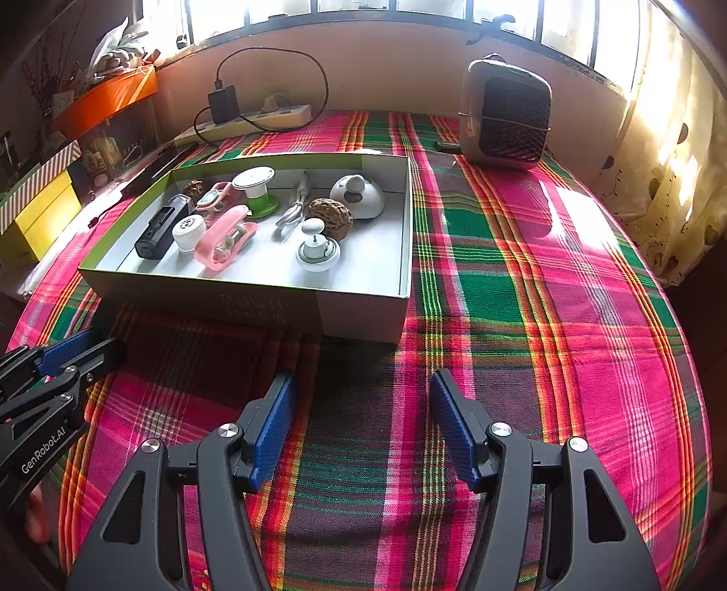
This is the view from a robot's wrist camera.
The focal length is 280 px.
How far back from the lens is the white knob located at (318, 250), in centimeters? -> 15.3 centimeters or so.
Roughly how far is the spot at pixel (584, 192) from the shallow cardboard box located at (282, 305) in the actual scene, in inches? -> They're about 16.4 inches apart.
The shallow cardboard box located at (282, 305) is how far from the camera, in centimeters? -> That's 12.2 centimeters.
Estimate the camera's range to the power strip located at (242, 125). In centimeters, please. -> The power strip located at (242, 125) sits about 36.3 centimeters away.
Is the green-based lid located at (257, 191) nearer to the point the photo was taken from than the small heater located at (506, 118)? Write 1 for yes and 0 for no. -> 1
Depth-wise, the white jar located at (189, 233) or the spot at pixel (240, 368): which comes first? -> Should be the spot at pixel (240, 368).
